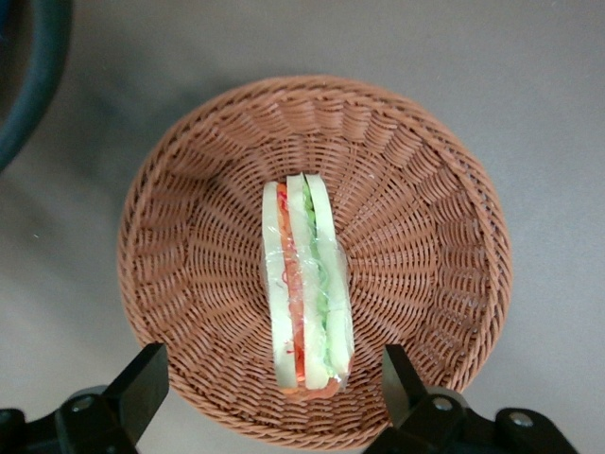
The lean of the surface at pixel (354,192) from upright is 84°.
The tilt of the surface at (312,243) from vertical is 46°.
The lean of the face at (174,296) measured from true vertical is 31°.
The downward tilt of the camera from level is 76°.
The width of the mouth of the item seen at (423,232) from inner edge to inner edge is 10.7 inches.
